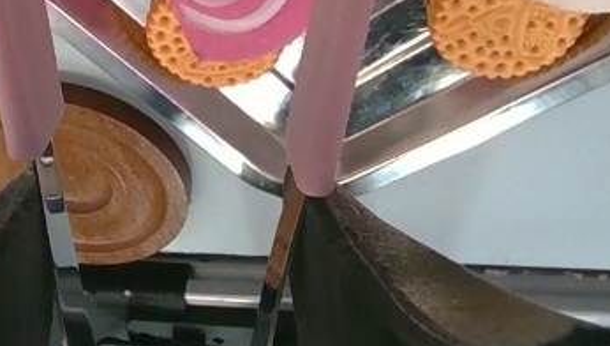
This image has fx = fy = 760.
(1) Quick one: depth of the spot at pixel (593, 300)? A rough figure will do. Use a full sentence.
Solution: From the look of it, the spot at pixel (593, 300) is 387 millimeters from the camera.
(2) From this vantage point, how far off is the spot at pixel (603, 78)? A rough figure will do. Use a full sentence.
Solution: The z-distance from the camera to the spot at pixel (603, 78) is 268 millimeters.
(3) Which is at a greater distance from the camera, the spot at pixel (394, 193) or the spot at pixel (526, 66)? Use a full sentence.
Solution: Of the spot at pixel (394, 193) and the spot at pixel (526, 66), the more distant from the viewpoint is the spot at pixel (394, 193).
